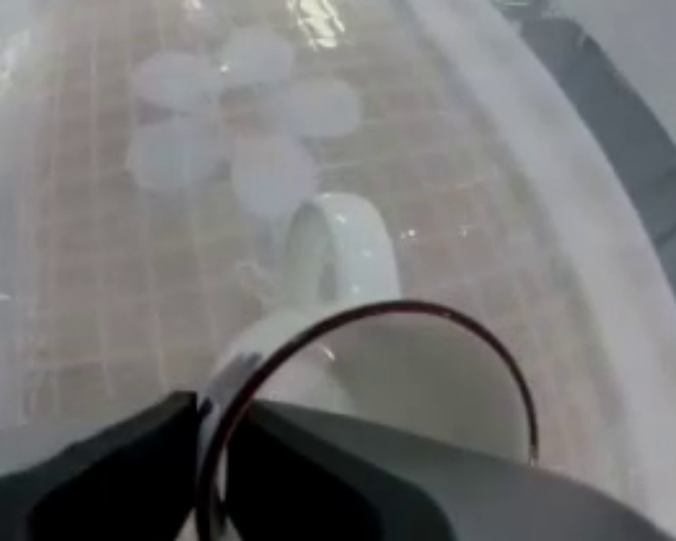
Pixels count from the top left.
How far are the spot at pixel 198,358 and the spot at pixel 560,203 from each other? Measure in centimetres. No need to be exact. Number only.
28
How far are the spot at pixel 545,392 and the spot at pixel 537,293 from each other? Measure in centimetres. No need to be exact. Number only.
6
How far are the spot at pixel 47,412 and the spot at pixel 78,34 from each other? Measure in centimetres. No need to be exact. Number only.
31
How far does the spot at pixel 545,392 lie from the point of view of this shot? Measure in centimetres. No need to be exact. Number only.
25
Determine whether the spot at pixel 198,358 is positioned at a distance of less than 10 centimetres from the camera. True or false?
False.
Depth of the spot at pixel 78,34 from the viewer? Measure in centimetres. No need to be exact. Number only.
25
